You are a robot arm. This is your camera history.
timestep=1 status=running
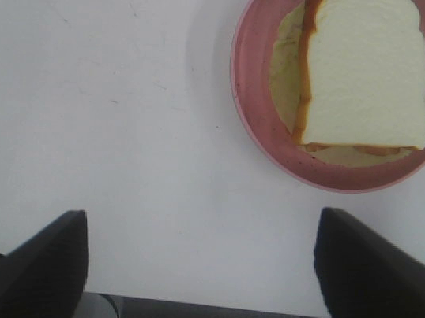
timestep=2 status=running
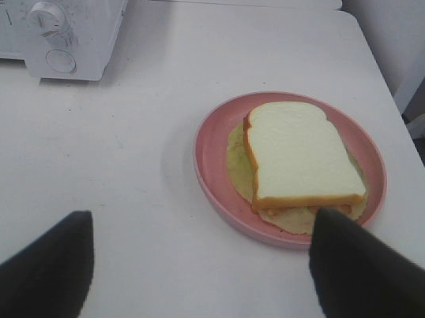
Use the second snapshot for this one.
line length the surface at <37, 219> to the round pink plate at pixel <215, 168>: 191 millimetres
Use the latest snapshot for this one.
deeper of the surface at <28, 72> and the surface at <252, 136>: the surface at <28, 72>
